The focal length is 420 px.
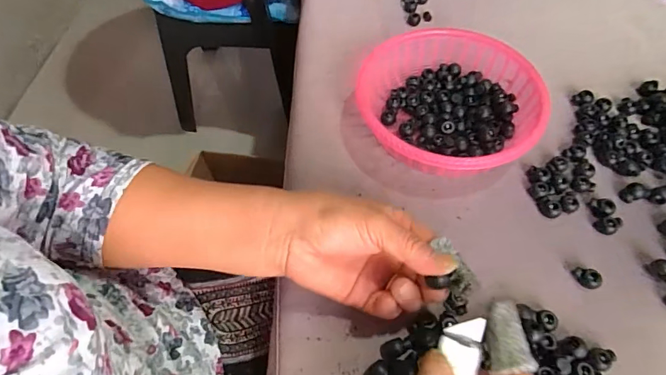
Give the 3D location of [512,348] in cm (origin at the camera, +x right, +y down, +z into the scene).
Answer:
(9.1, 8.2, 21.3)

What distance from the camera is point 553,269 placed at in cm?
34.4

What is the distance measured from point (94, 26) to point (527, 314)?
5.150 ft

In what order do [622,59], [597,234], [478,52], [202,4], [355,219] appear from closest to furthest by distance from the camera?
1. [355,219]
2. [597,234]
3. [478,52]
4. [622,59]
5. [202,4]

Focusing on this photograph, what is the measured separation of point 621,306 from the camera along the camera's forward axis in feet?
1.070

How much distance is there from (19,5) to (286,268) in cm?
140.9

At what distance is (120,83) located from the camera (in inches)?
52.68

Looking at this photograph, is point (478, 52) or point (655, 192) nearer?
point (655, 192)

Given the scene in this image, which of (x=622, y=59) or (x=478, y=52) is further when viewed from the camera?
(x=622, y=59)

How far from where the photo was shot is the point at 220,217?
11.24 inches

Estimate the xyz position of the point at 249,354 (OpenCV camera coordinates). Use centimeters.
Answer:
(-8.4, 16.8, 41.9)

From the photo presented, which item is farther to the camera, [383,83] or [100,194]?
[383,83]

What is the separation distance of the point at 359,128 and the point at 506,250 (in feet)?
0.593

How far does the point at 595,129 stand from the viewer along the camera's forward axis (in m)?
0.413

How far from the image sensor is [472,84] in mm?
429

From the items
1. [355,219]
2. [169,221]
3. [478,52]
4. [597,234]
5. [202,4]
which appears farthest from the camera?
[202,4]

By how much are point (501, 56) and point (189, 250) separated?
350 millimetres

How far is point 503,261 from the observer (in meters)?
0.350

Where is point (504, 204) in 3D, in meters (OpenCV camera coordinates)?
(0.155, 0.015, 0.378)

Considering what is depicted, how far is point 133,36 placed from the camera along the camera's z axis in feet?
4.519

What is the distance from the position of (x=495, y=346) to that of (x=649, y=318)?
0.618ft

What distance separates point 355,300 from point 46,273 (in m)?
0.188

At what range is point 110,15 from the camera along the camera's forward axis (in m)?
1.419
